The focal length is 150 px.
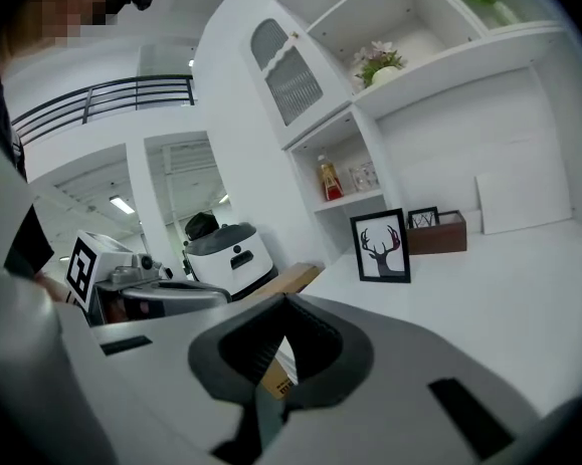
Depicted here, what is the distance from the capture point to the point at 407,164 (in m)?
0.46

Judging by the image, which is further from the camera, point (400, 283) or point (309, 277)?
point (309, 277)

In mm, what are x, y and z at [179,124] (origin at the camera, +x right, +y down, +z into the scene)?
(-1374, -1308, 1333)

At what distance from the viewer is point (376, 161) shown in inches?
13.45

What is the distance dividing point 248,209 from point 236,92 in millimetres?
1044

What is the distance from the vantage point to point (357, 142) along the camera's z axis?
54.3cm

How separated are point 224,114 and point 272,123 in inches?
43.50

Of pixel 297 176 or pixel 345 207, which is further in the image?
pixel 345 207

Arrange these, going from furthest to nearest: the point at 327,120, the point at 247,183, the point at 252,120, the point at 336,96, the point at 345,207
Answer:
the point at 247,183, the point at 252,120, the point at 345,207, the point at 327,120, the point at 336,96

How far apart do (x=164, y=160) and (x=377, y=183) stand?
280.5cm

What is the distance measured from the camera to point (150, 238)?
3.761 ft

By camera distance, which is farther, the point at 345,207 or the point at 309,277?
the point at 309,277

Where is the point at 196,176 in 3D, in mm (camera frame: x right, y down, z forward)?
(-2090, -1218, 2885)

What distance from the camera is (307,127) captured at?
41.4 cm

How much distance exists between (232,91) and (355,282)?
5.261 feet

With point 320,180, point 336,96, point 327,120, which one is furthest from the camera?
point 320,180

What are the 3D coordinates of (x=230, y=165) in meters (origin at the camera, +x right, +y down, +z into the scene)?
(-0.606, -0.670, 1.371)

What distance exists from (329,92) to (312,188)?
1.087ft

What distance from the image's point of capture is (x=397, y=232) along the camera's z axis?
0.35 m

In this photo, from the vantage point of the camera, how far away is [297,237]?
1.04 m

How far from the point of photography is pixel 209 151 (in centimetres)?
229.1

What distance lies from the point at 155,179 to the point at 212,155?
1.22 m

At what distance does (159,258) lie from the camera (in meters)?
1.19
